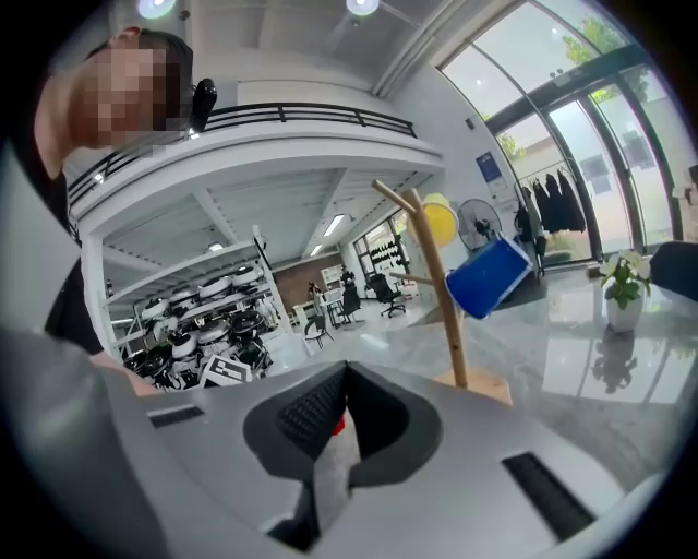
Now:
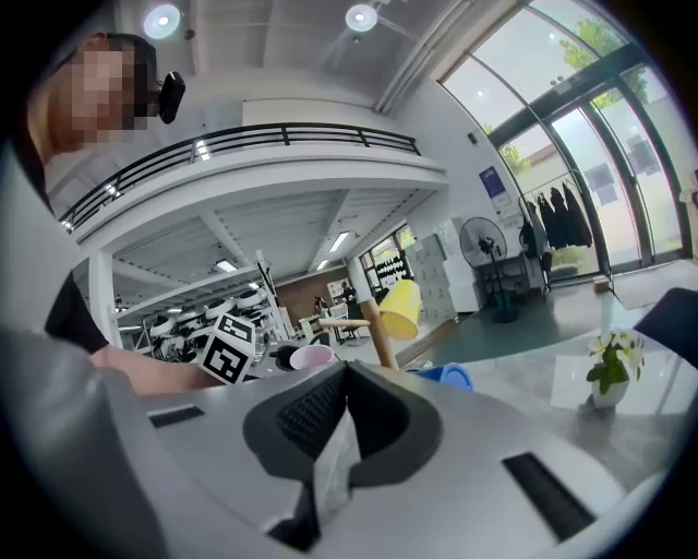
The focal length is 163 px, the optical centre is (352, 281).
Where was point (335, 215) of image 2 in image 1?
[330, 197]
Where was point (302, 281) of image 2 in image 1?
[295, 267]
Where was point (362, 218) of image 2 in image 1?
[358, 201]
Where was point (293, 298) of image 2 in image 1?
[287, 285]
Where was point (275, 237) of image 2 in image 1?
[269, 219]
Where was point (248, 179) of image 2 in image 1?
[244, 154]
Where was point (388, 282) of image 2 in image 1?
[383, 267]
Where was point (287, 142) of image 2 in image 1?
[284, 120]
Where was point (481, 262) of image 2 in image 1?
[477, 244]
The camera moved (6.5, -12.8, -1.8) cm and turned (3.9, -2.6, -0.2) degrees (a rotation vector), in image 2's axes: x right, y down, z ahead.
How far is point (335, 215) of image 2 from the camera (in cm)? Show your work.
Same point in image 1: (330, 197)
Lens distortion: small
Without the rotation = (330, 197) rotated by (-3.9, 2.6, 0.2) degrees = (338, 211)
Parallax in y = 211 - 215 = -4 px, too small to triangulate
Depth ≈ 283.9 cm
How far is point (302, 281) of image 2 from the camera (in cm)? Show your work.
Same point in image 1: (295, 267)
Lens distortion: small
Without the rotation = (295, 267) rotated by (-3.9, 2.6, 0.2) degrees = (303, 278)
Parallax in y = 278 - 281 = -3 px, too small to triangulate
Depth ≈ 502.2 cm
